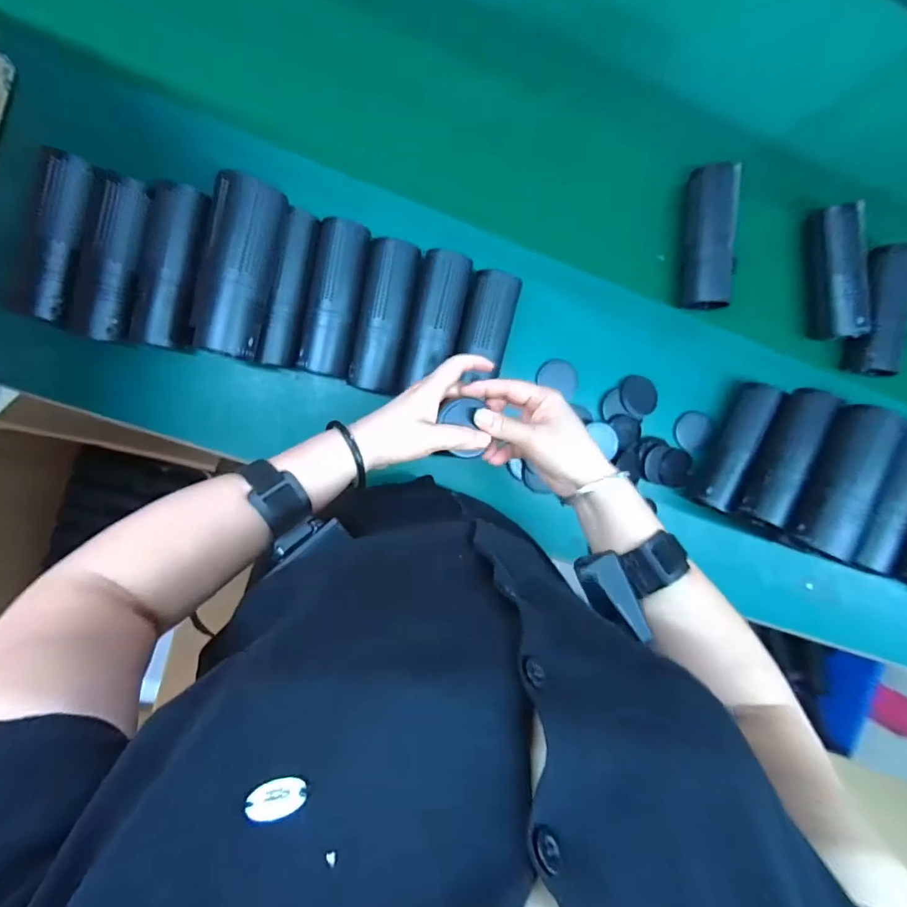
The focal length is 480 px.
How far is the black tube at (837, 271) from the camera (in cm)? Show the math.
Edge pixels: (834, 205), (840, 340)
True size ≈ 17.2 cm
Size in pixels = √((840 − 834)² + (340 − 205)²) = 135 px
Depth = focal length × true size ÷ size in pixels = 480 × 17.2 ÷ 135 = 61.2 cm
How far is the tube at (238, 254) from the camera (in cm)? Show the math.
Edge pixels: (254, 178), (218, 354)
True size ≈ 17.4 cm
Size in pixels = √((254 − 218)² + (354 − 178)²) = 180 px
Depth = focal length × true size ÷ size in pixels = 480 × 17.4 ÷ 180 = 46.4 cm
